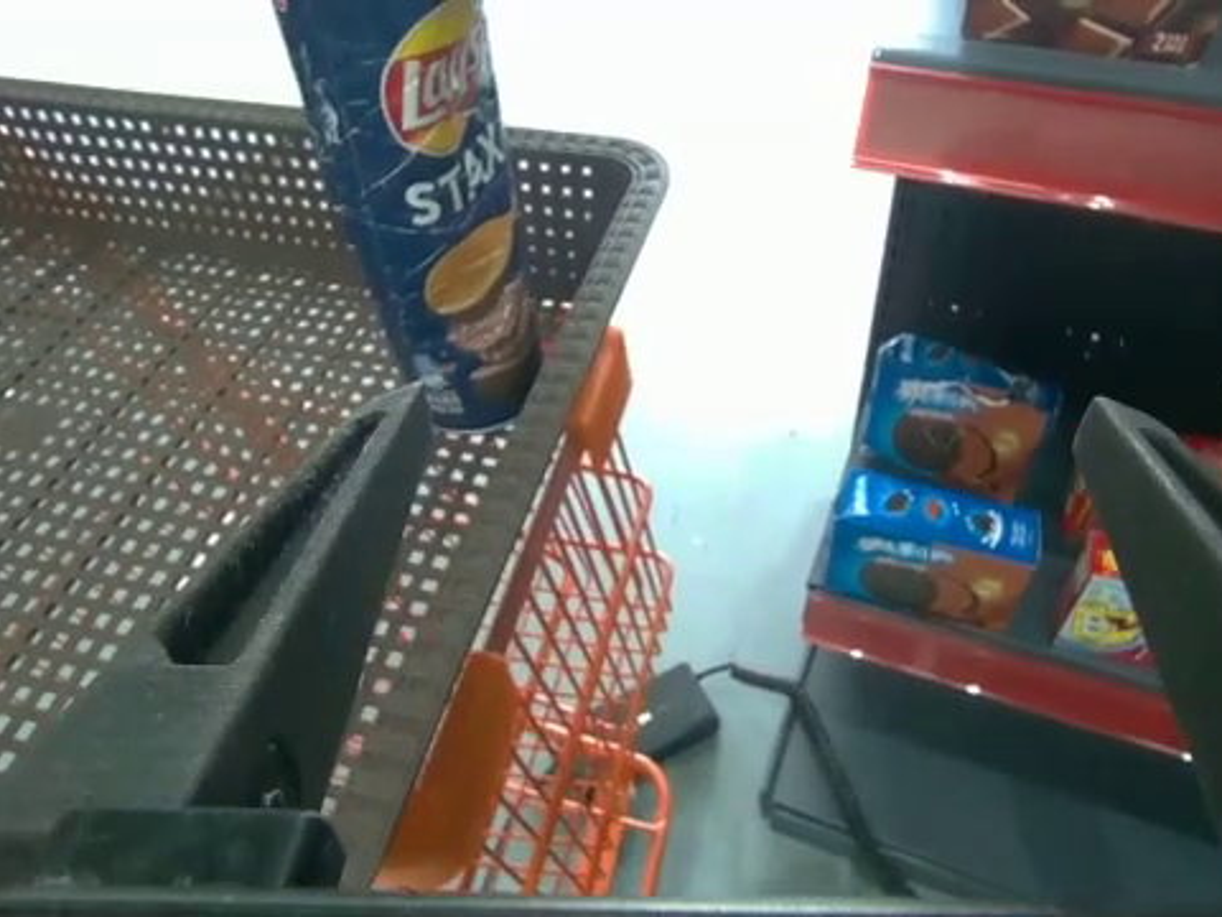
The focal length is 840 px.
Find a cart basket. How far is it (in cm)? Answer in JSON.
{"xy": [77, 383], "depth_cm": 39.3}
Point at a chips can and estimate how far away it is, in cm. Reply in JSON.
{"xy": [439, 205], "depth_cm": 27.5}
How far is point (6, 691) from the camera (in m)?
0.30
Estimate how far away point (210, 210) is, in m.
0.45
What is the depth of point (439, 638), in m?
0.23
